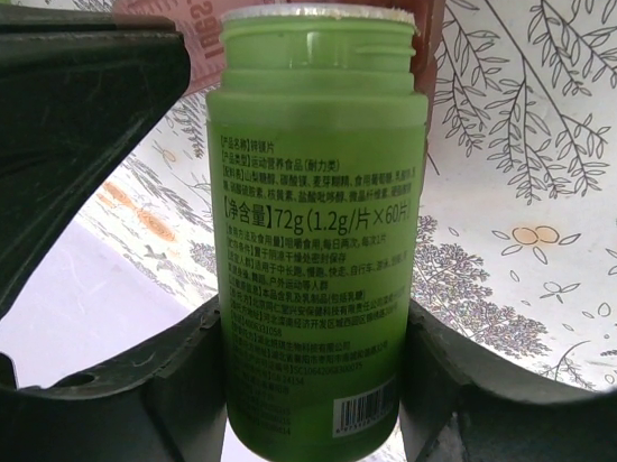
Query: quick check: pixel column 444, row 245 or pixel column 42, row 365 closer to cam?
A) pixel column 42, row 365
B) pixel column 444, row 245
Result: B
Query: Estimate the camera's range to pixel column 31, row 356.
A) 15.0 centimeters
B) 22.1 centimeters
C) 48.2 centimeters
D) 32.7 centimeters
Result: C
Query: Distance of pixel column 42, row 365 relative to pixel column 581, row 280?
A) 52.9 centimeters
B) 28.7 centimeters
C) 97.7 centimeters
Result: A
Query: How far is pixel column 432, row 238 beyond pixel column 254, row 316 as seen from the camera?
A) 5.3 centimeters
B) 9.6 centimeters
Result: B
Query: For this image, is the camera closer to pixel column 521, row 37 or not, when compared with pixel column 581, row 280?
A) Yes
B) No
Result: A
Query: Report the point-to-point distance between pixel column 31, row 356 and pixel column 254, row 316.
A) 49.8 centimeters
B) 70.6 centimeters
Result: A
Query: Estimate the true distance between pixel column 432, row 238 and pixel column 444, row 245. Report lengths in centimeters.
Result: 0.6 centimeters
